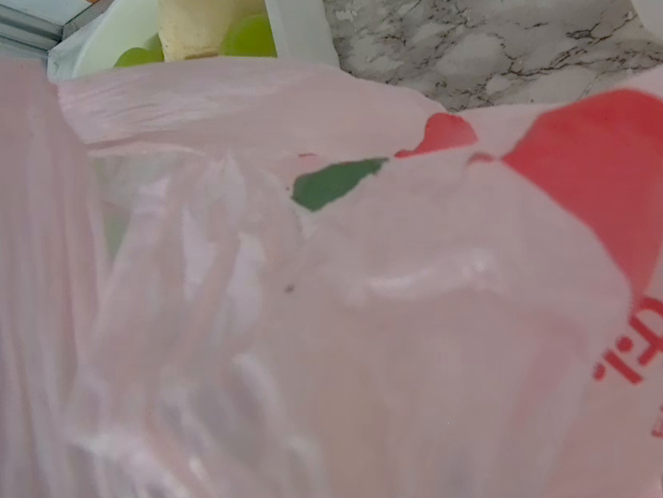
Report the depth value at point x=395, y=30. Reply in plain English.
Along the camera's viewing axis, point x=395, y=30 is 34.0 cm out.
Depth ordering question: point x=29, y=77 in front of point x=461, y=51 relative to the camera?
yes
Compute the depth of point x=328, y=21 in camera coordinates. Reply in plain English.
The distance between the lens and point x=328, y=21 is 38.7 cm.
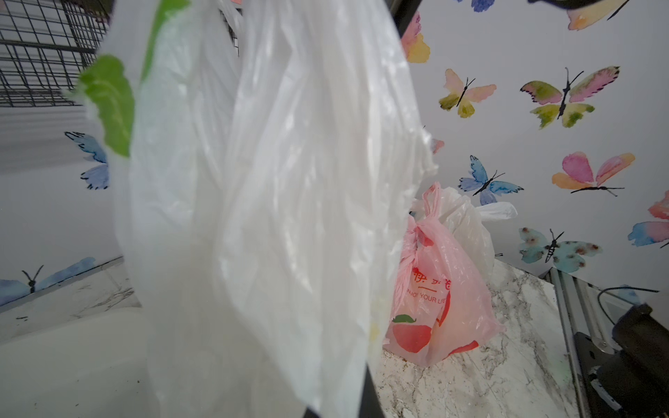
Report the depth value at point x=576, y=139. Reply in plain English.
Along the camera's viewing axis, point x=576, y=139 is 49.4 cm out.
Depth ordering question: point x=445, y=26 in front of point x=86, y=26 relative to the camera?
no
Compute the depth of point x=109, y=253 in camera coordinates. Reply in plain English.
The distance between the lens and point x=109, y=253 is 43.8 cm.
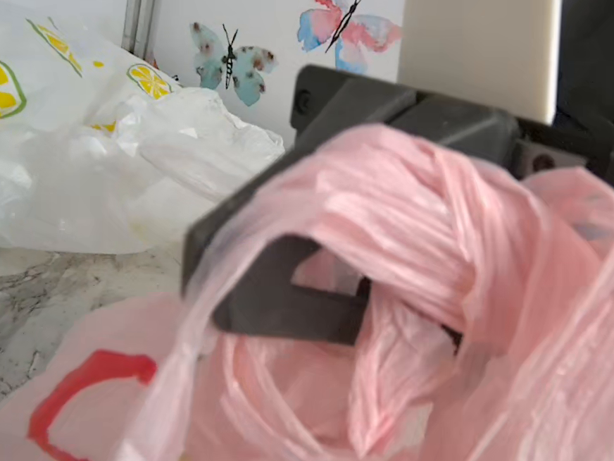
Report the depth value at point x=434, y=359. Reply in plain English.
Along the camera's viewing axis, point x=434, y=359 is 10.1 cm out.
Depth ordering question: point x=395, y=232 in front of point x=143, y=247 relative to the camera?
yes
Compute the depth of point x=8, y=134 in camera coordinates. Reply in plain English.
The distance between the lens and point x=8, y=134 is 38.5 cm.
